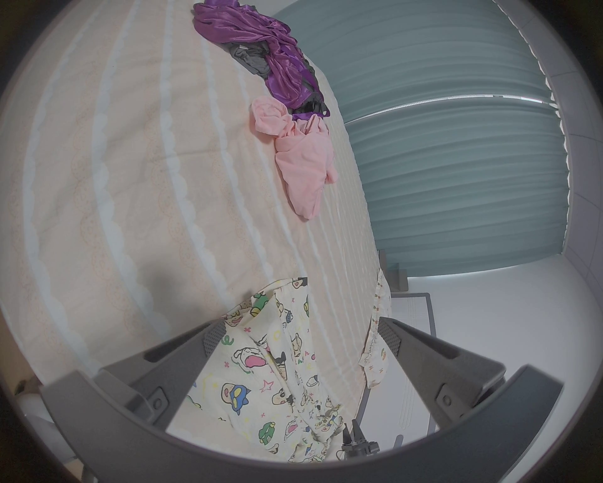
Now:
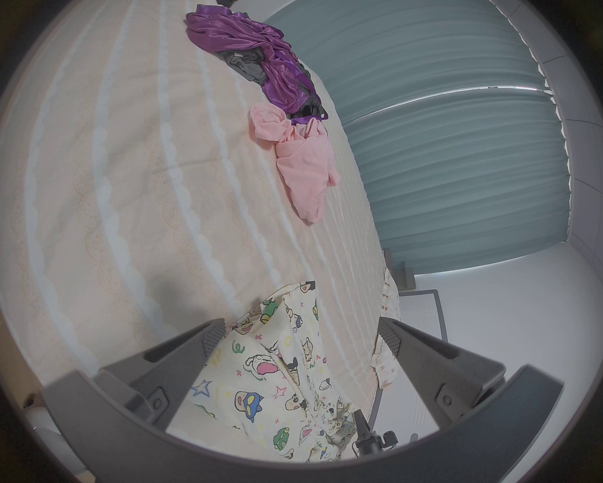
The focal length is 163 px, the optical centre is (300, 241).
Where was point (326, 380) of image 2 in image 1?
[314, 377]
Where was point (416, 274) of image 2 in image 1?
[409, 276]
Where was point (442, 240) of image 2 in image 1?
[437, 245]
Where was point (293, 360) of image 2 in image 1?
[281, 355]
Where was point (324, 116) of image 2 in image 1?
[326, 113]
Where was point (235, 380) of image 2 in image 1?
[222, 371]
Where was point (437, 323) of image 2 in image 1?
[427, 326]
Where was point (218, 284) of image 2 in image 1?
[210, 275]
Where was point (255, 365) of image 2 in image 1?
[243, 358]
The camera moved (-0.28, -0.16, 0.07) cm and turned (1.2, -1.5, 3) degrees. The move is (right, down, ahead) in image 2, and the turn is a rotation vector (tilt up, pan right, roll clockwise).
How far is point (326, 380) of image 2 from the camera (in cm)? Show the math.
In image 1: (314, 377)
Lens distortion: too large to triangulate
Estimated depth: about 28.2 cm
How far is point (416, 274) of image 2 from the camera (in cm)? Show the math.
In image 1: (409, 276)
Lens distortion: too large to triangulate
Estimated depth: about 154.6 cm
